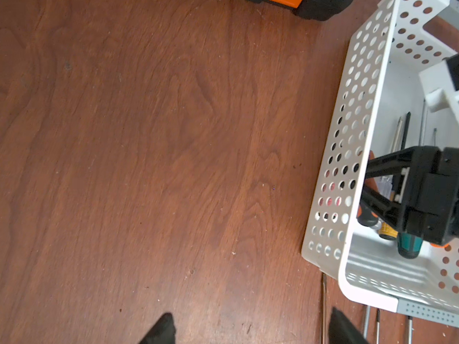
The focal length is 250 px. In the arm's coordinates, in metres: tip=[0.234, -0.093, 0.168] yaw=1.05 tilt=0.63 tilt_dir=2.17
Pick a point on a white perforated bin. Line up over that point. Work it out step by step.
White perforated bin: at (440, 287)
Where the gripper would land: (203, 250)
Offset right in the picture ~ 0.290 m
Offset up in the picture ~ -0.056 m
Picture right, in the arm's axes = (cos(yaw), sin(yaw)) = (cos(1.05), sin(1.05)) = (0.498, 0.867)
Picture up, in the arm's axes = (-sin(yaw), cos(yaw)) = (-0.867, 0.498)
Move = offset right * picture right + offset up * picture up = 0.290 * (0.498, 0.867) + (-0.056) * (-0.867, 0.498) = (0.193, 0.224) m
Target = tip + move = (0.234, -0.093) + (0.193, 0.224) = (0.427, 0.131) m
Length of the move = sqrt(0.193**2 + 0.224**2) = 0.296 m
Already lined up (within 0.02 m)? 0.296 >= 0.02, so no
